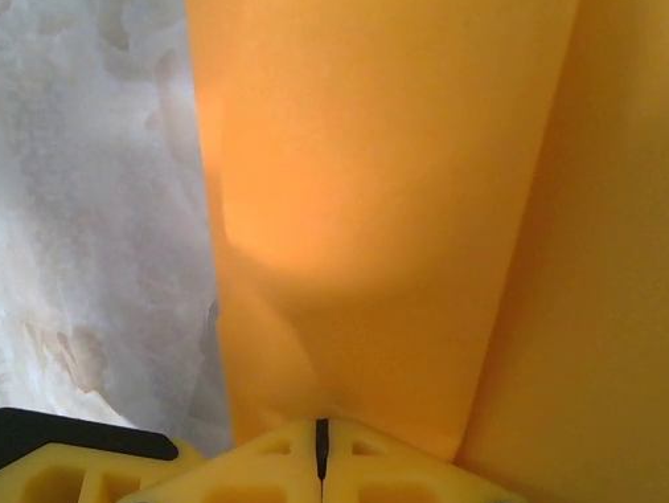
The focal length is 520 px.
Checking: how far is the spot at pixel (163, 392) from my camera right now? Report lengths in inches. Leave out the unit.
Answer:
5.5
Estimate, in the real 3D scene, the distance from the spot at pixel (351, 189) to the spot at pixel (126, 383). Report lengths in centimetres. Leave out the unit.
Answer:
11.2
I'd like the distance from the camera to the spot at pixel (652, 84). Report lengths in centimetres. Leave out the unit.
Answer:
5.2
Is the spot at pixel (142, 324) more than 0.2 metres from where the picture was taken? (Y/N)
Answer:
N
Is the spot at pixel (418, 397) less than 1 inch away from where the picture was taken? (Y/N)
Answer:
N
